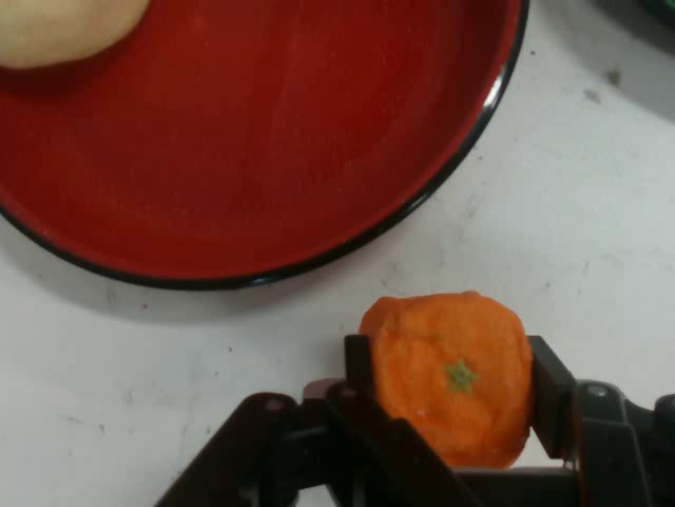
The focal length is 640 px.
(1) Do you see a pale potato anywhere?
Solution: yes
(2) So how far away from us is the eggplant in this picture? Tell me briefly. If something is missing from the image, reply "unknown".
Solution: unknown
(3) How far from the camera would you say the red plate @ x=264, y=168 is? Use a full sentence. If something is missing from the image, reply "unknown".
Solution: The camera sees the red plate @ x=264, y=168 at a depth of 26.5 centimeters.
(4) What is the distance between the spot at x=353, y=204 and the spot at x=159, y=53, measured point to point? Use a full sentence.
Solution: The direct distance between the spot at x=353, y=204 and the spot at x=159, y=53 works out to 11.2 centimeters.
